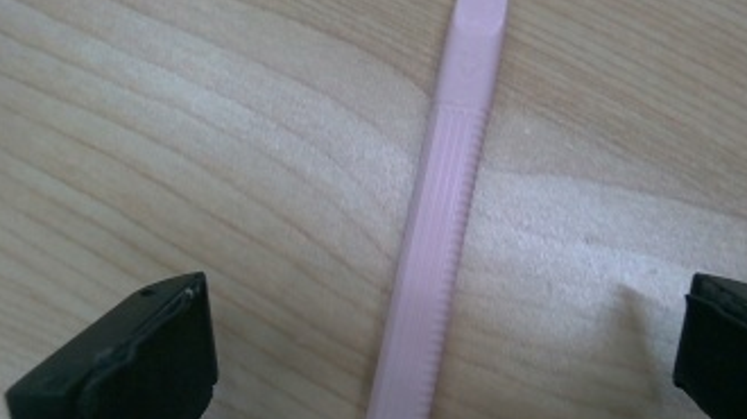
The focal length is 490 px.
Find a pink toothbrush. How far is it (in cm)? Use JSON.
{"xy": [401, 395], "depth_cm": 10.0}
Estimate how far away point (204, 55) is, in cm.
11.7
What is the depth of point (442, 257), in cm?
10.3
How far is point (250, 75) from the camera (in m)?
0.116
